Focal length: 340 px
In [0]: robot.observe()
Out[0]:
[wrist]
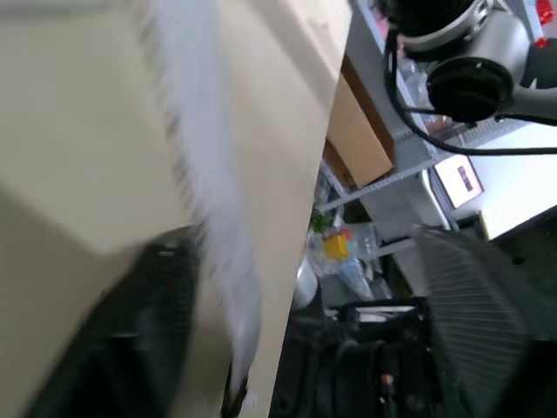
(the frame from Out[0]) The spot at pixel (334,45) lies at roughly 32 cm from the camera.
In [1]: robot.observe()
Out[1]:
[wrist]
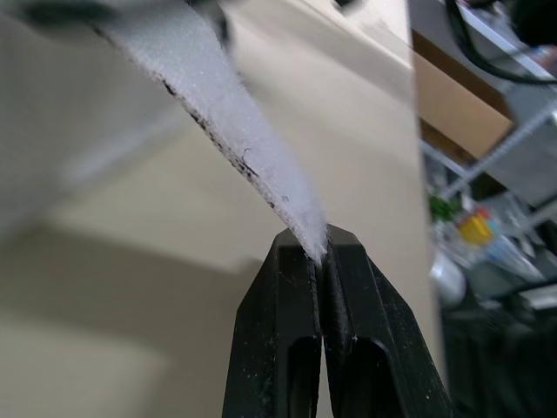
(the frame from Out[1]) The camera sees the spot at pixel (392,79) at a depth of 28 cm.
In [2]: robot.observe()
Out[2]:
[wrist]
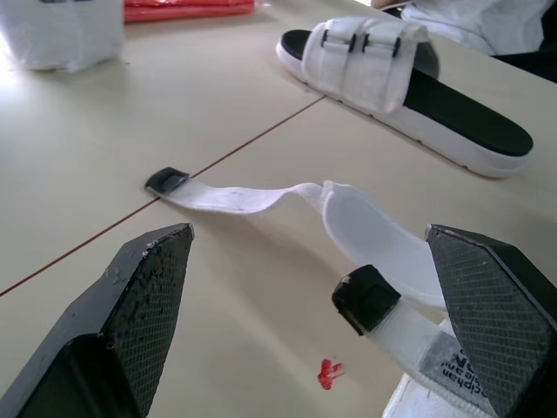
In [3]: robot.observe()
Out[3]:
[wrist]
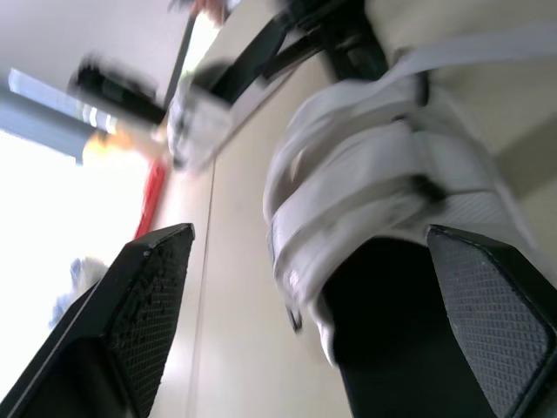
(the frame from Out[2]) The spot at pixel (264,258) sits 19 cm from the camera.
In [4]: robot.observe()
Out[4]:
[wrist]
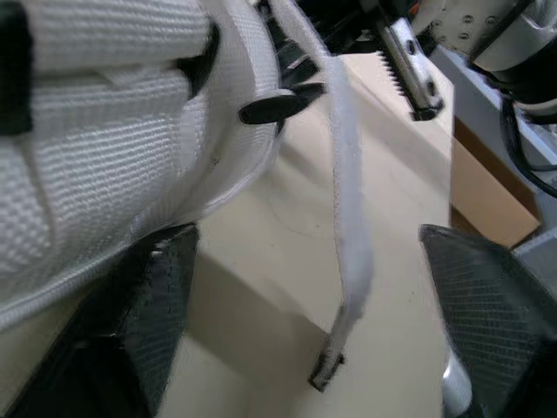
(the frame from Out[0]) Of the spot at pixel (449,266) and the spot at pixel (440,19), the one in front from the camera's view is the spot at pixel (449,266).
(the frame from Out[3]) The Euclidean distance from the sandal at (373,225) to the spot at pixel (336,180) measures 2 cm.
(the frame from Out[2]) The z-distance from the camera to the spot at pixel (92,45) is 28 cm.
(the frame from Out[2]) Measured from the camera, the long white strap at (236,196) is 21 cm away.
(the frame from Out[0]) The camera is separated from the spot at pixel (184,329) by 8 cm.
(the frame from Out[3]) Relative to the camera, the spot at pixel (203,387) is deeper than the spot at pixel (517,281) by 18 cm.
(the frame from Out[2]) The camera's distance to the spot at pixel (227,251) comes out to 19 cm.
